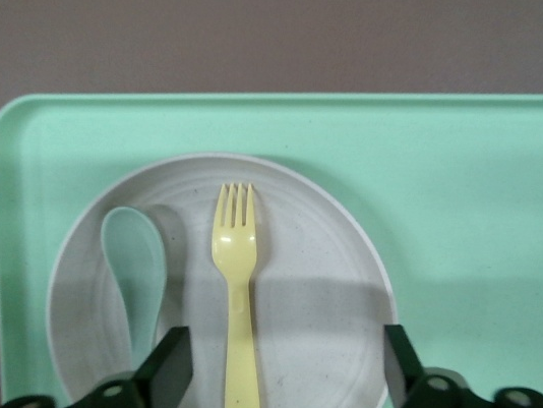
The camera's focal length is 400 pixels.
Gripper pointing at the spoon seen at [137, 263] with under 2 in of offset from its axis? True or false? false
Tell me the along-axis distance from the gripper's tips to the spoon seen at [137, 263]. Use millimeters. 77 mm
